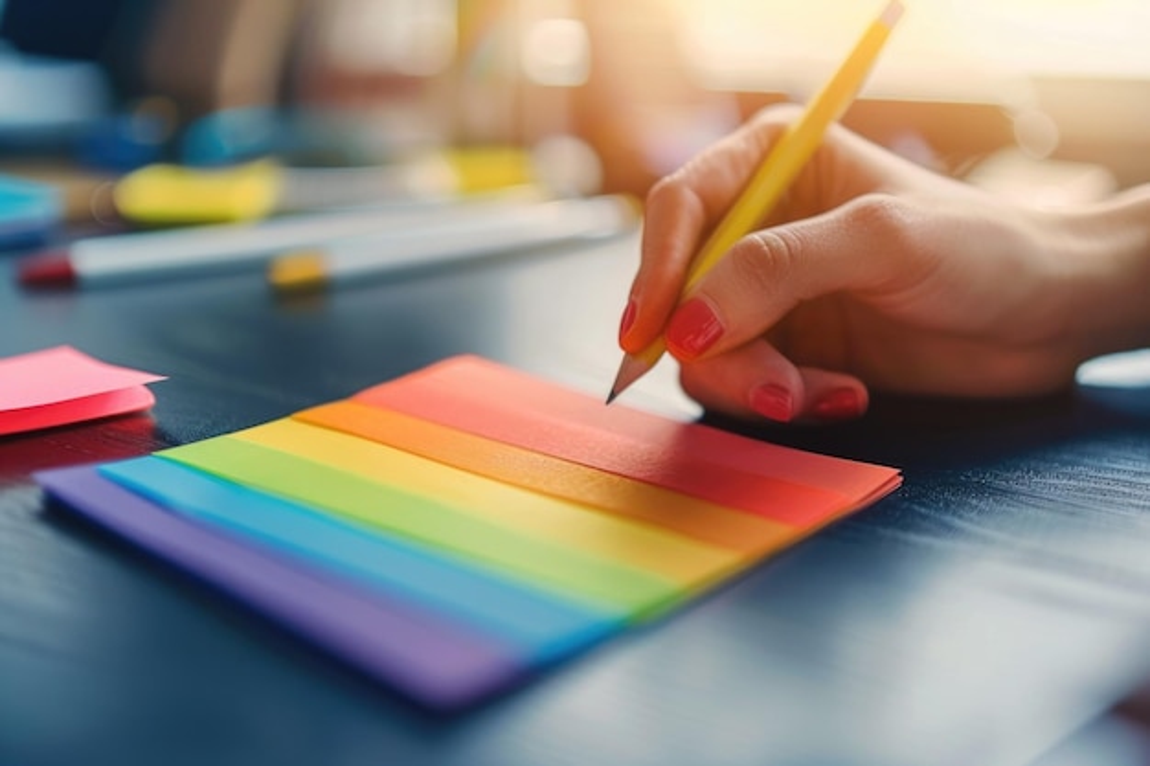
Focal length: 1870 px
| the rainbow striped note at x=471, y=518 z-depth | 269 mm |
